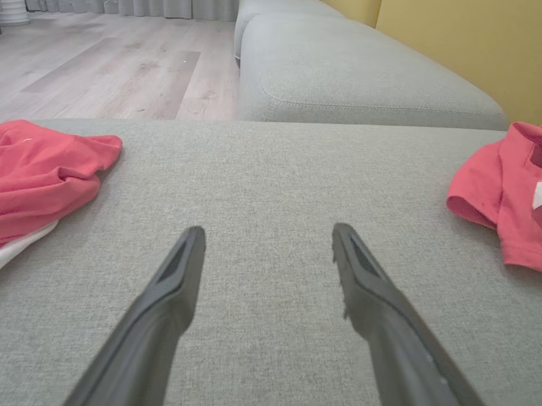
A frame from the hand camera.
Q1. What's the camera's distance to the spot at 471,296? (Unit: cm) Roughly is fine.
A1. about 22 centimeters

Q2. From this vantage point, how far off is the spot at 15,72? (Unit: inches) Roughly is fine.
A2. about 65 inches

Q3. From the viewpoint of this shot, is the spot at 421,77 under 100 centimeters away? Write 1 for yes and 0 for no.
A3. 1

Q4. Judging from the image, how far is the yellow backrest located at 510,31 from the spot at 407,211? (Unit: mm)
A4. about 774 millimeters

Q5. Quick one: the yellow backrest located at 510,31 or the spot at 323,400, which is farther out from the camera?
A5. the yellow backrest located at 510,31

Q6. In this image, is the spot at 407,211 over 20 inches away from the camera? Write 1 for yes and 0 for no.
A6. 0

